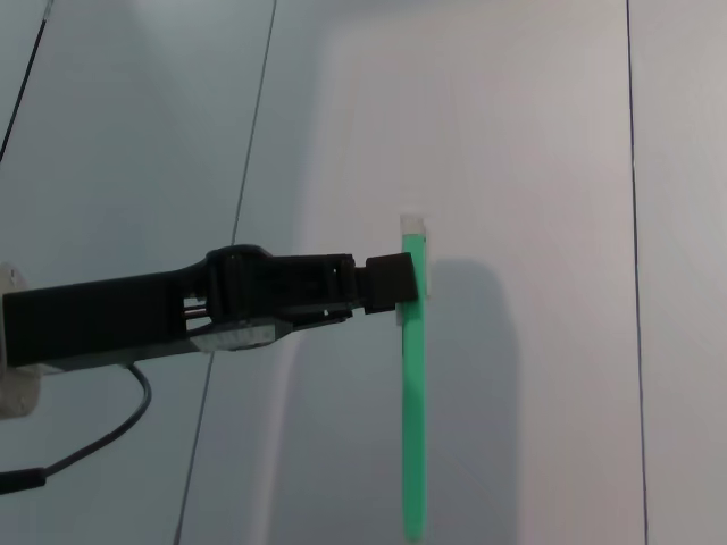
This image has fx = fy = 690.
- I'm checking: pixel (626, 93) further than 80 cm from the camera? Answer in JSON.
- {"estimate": false}
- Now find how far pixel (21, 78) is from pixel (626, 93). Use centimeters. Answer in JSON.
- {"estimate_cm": 66.8}
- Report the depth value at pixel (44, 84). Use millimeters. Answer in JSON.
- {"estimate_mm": 839}
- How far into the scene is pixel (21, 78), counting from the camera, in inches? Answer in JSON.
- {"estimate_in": 31.9}
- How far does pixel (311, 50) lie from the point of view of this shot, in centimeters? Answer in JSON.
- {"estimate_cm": 72.0}
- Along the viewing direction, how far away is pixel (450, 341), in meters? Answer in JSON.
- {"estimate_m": 0.574}
